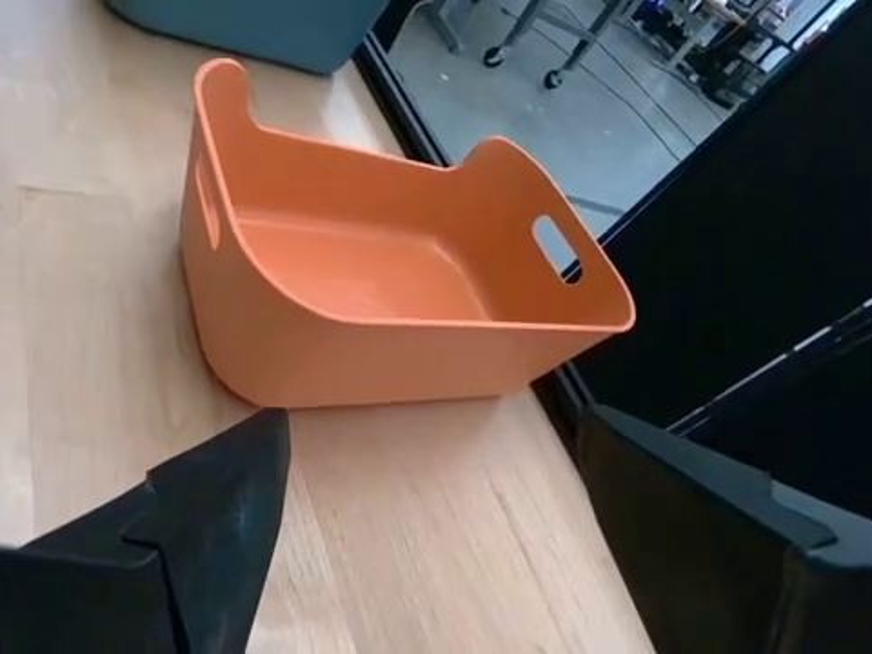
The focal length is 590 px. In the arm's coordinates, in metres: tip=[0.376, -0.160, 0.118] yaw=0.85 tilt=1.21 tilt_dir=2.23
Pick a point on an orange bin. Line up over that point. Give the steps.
Orange bin: pixel (395, 273)
Where the gripper would land: (243, 639)
Error right in the image ≈ 0.052 m
Error up in the image ≈ 0.201 m
Image right, in the arm's axes = (cos(yaw), sin(yaw)) = (cos(0.85), sin(0.85)) = (0.660, 0.751)
Image up, in the arm's axes = (-sin(yaw), cos(yaw)) = (-0.751, 0.660)
Move = error right × image right + error up × image up = 0.052 × (0.660, 0.751) + 0.201 × (-0.751, 0.660) = (-0.117, 0.172) m
New position = tip + move = (0.376, -0.160) + (-0.117, 0.172) = (0.259, 0.012) m
Length of the move = √((-0.117)² + 0.172²) = 0.208 m
Lined up to begin with (within 0.02 m)? 0.208 ≥ 0.02, so no
